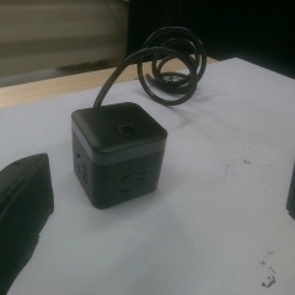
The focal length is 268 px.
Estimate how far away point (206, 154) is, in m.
0.282
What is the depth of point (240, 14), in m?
0.799
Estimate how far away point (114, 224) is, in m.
0.197
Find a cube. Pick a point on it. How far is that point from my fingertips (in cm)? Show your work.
Where the fingertips would meet: pixel (166, 165), depth ~ 11.4 cm
Cube: pixel (120, 152), depth ~ 18.0 cm
Ahead = object depth - fingertip depth = 18.0 - 11.4 = 6.6 cm
Right of the fingertips ~ -2.6 cm
Down from the fingertips ~ -0.4 cm
Distance = sqrt(ahead**2 + right**2 + down**2) = sqrt(6.6**2 + (-2.6)**2 + (-0.4)**2) = 7.1 cm
